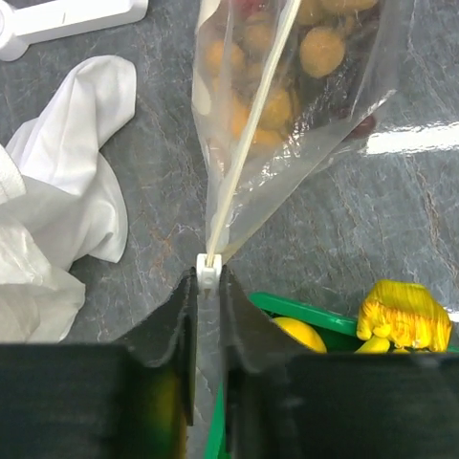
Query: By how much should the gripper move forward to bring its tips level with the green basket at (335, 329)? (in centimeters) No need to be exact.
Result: 4 cm along the approach axis.
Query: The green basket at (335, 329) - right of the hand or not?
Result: Yes.
